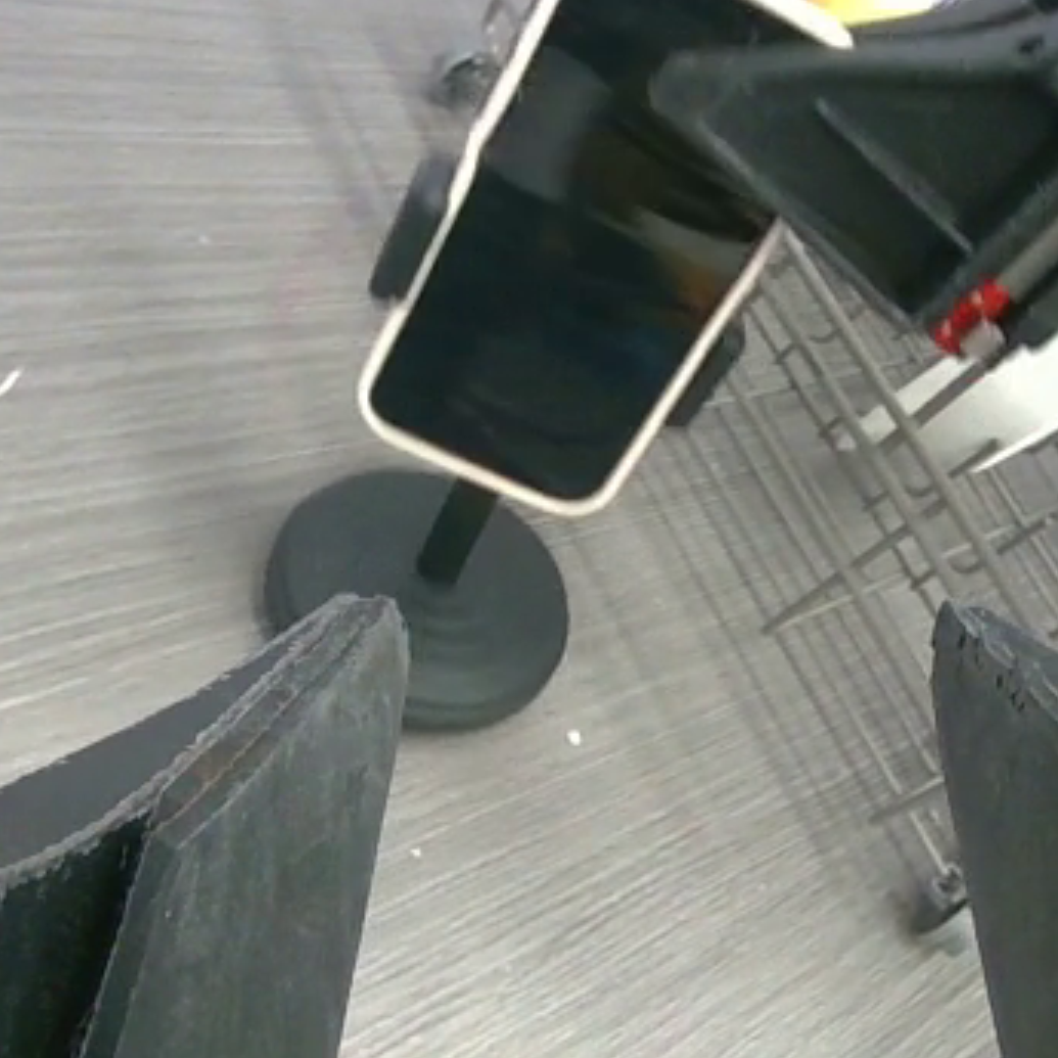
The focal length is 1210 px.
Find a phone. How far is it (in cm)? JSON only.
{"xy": [599, 253], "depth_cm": 29.6}
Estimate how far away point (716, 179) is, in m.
0.282
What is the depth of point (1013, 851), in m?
0.117
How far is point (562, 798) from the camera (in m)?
0.449
